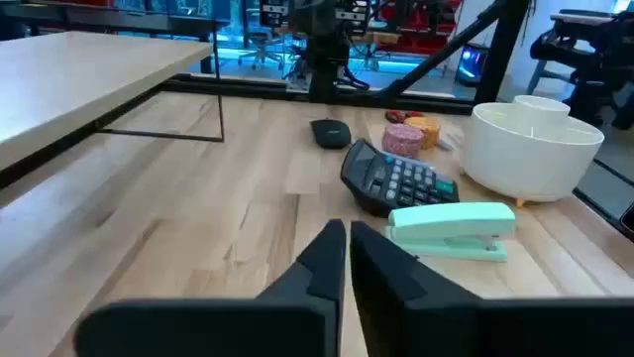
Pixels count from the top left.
> Figure out the depth difference between point column 514, row 34 and the closer point column 542, row 275
Use centimetres. A rough figure will do.
Close to 36 centimetres.
> What's the distance from my viewpoint to point column 107, row 200? Use centimetres. A rough figure will do.
The camera is 33 centimetres from point column 107, row 200.
> When you look at this picture and think about how far things are from the camera, which would you say is nearer, point column 231, row 109 or point column 525, row 226?
Point column 525, row 226 is nearer.
